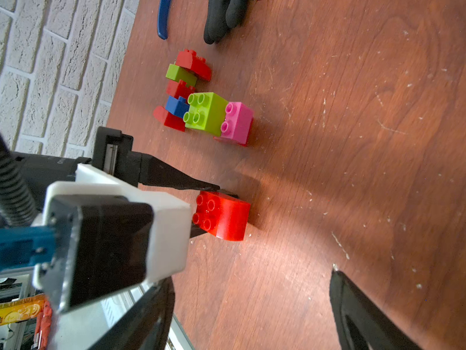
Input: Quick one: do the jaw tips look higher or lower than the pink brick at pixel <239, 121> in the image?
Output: lower
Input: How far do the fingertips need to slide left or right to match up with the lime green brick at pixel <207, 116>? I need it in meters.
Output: left by 0.041 m
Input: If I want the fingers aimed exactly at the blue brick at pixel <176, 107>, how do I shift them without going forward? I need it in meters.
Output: left by 0.104 m, then up by 0.043 m
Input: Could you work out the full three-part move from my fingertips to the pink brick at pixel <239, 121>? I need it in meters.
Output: left by 0.014 m, then up by 0.047 m, then forward by 0.112 m
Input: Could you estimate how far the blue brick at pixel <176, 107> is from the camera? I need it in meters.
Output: 0.258 m
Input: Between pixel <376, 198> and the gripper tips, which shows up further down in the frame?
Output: the gripper tips
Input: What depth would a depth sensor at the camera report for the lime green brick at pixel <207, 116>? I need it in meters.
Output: 0.168 m
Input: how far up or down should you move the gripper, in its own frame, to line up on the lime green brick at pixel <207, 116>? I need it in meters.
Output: up by 0.052 m
